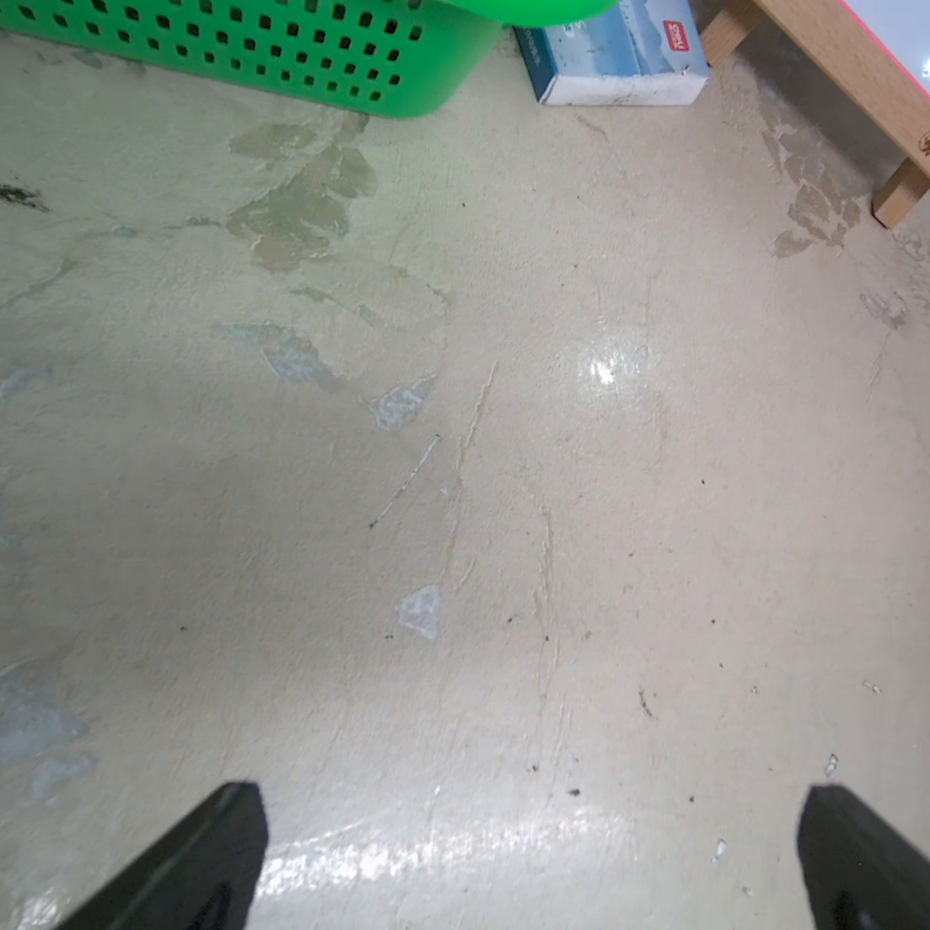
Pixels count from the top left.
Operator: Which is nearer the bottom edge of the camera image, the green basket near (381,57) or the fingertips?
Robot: the fingertips
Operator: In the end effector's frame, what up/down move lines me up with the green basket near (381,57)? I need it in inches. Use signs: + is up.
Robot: 4.8
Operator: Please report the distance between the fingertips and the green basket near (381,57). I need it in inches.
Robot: 8.2
